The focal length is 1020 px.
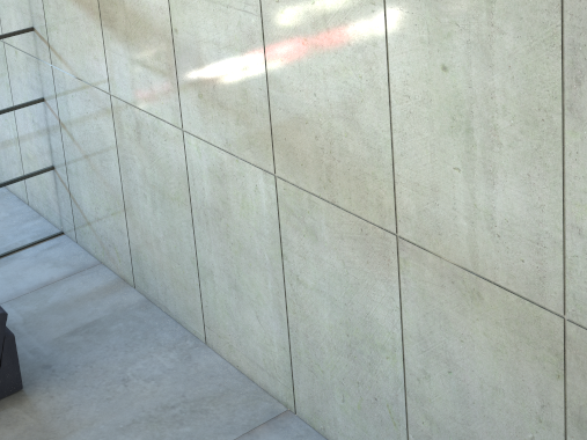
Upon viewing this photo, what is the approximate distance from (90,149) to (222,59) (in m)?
3.31

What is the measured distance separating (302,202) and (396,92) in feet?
5.43

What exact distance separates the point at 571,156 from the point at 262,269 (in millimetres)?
3763

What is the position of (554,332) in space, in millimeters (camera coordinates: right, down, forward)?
(1558, 647, 6552)

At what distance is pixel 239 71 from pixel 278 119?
57cm

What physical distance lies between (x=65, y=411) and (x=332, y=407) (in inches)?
99.0

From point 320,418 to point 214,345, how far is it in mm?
1590

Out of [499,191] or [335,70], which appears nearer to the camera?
[499,191]

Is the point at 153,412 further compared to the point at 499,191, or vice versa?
the point at 153,412

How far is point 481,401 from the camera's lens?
735 centimetres

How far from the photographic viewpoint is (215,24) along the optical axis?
8.37 m

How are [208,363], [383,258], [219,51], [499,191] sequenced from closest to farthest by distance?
1. [499,191]
2. [383,258]
3. [219,51]
4. [208,363]

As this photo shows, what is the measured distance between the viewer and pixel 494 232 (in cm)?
663

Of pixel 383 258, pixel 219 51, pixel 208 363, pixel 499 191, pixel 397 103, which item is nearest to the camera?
pixel 499 191

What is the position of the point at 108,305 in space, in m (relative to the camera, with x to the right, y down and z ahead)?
(-1.99, 0.90, 11.23)

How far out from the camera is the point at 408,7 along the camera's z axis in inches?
255

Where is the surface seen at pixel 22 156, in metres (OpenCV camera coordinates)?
(-3.22, -0.72, 12.03)

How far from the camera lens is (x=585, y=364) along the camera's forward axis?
6.45 meters

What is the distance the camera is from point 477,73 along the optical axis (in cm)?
623

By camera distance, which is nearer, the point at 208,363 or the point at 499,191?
the point at 499,191

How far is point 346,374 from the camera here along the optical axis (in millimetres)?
8588

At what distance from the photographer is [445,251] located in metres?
7.08

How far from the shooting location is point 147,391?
9881 mm
